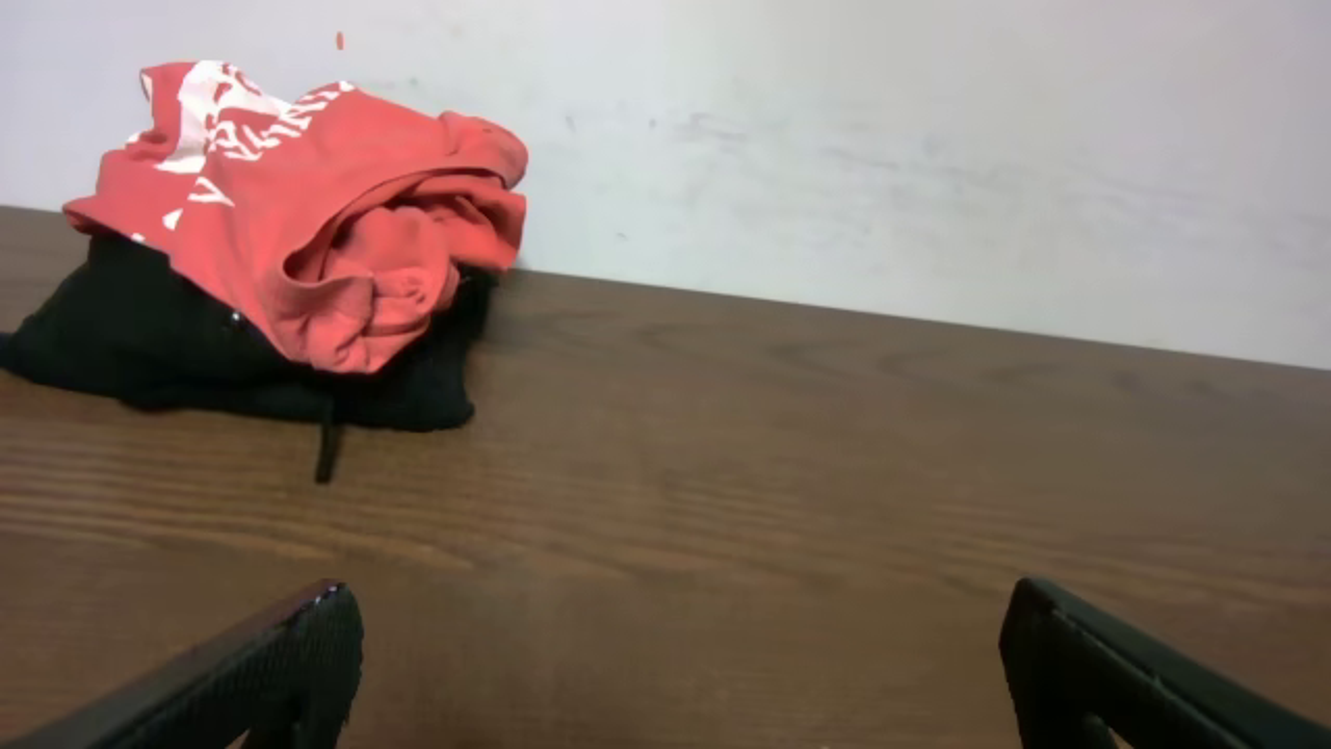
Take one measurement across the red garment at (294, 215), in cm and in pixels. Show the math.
Physical size ≈ 22.3 cm
Opposite edges: (102, 165), (498, 270)
Size in pixels = sqrt((498 - 102)^2 + (270 - 165)^2) = 410 px
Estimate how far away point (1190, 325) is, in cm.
70.3
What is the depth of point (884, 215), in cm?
61.3
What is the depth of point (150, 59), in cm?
50.3
